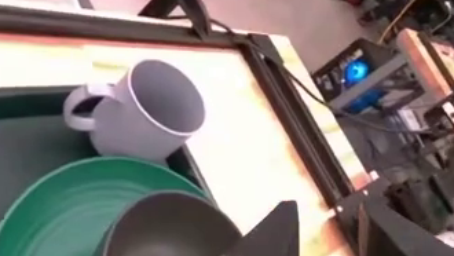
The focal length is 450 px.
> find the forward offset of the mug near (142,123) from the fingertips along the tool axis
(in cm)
28.8 cm.
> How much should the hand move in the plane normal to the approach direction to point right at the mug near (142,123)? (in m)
0.148 m to the left, then 0.065 m down.
